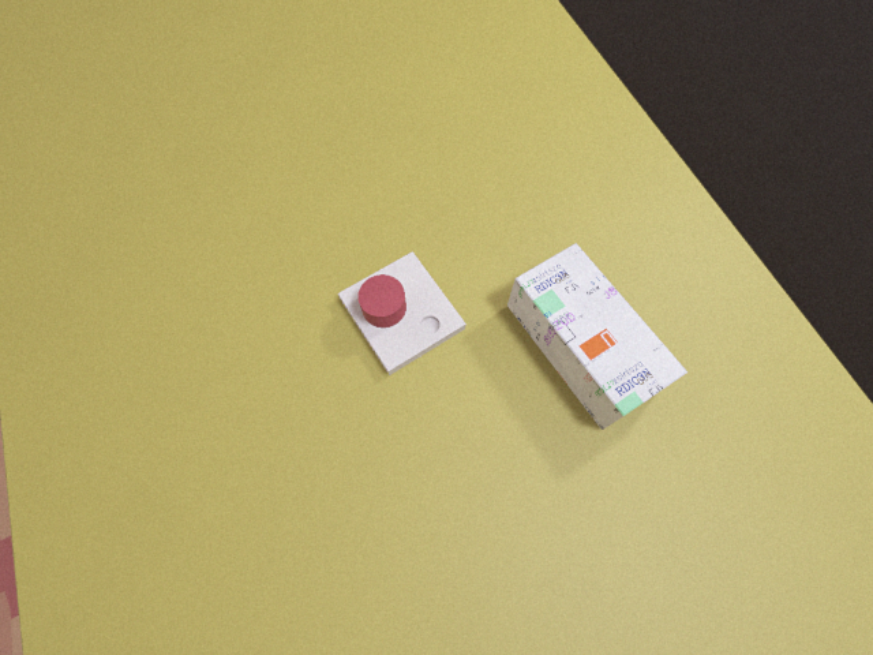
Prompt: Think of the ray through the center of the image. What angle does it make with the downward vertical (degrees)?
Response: 23

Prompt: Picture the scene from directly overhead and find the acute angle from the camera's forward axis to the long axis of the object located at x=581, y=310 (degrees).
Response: 32

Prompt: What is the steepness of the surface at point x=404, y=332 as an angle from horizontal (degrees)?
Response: 0

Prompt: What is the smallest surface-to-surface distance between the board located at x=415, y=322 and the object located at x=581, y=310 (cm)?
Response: 3.5

